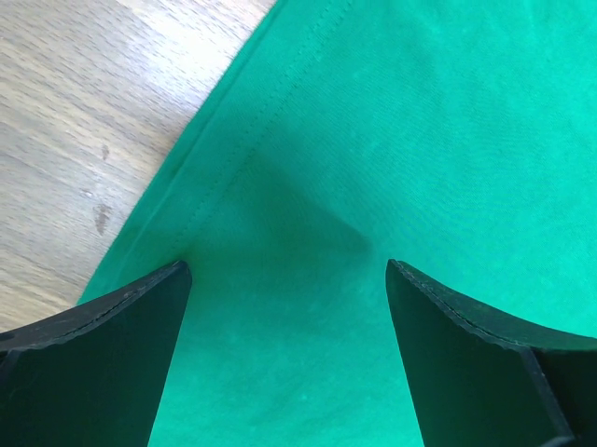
Give the depth of the spot at <45, 295> relative to the camera. From the lens, the spot at <45, 295> is about 14.6 cm away.
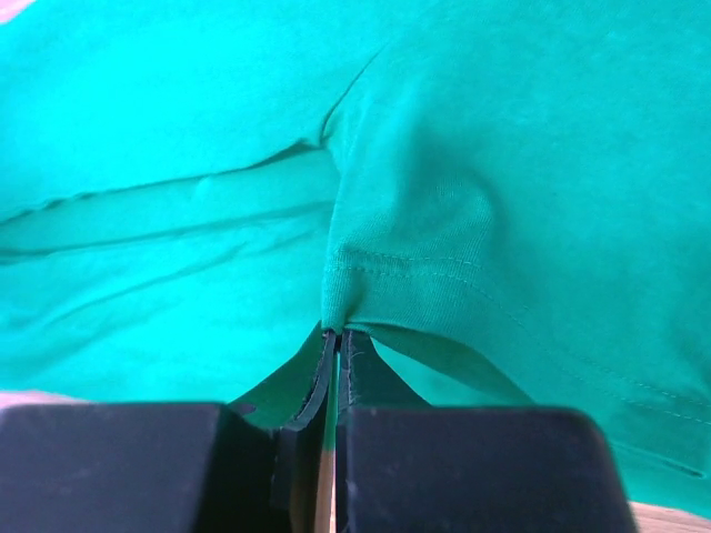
Give the depth of the spot at <176, 152> relative to the camera. From the lens, the spot at <176, 152> is about 21.8 cm away.
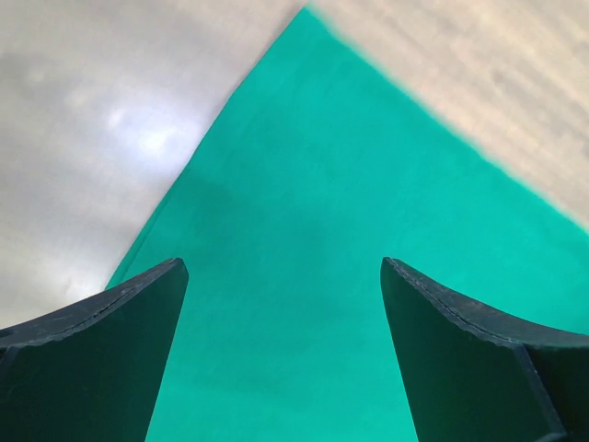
Give the depth of the spot at <65, 327> relative to the camera. From the lens, the spot at <65, 327> is about 7.9 cm away.
